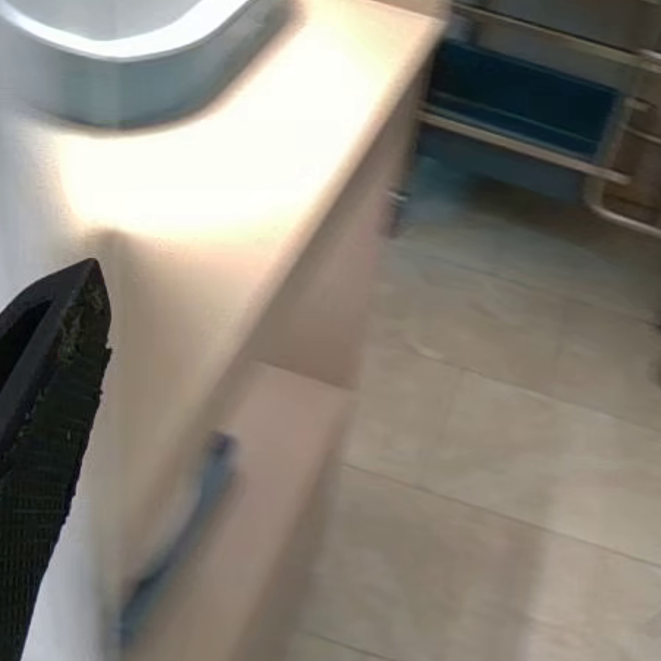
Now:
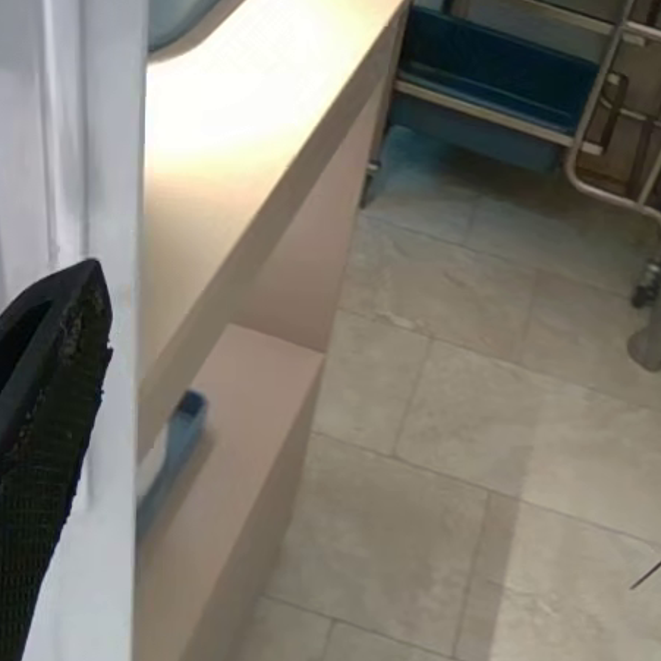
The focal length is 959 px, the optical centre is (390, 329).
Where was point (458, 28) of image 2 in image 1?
[483, 58]
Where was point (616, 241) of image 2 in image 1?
[643, 267]
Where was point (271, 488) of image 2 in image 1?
[300, 526]
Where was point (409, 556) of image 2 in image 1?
[438, 588]
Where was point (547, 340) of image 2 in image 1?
[574, 369]
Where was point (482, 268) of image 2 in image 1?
[509, 297]
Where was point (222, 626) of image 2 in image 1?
out of view
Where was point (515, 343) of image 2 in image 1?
[542, 372]
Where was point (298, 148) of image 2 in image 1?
[320, 208]
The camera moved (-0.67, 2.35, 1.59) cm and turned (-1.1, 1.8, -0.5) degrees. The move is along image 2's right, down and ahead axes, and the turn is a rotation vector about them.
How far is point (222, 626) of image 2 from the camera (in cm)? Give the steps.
In image 1: out of view, so can't triangulate
Depth ≈ 102.9 cm
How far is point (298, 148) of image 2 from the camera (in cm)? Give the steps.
In image 1: (320, 208)
Lens distortion: small
Without the rotation = (320, 208) rotated by (1.1, -1.8, 0.5) degrees = (291, 188)
Shift in y = 188 - 148 = 40 px
Pixels from centre = 188 - 329 = -141 px
Depth = (focal length · move down - pixels from centre · move ahead) / shift = (959 · 2.35 - (-141) · 1.59) / 40 = (2253.65 - (-224.19)) / 40 = 2477.84 / 40 = 61.9 cm
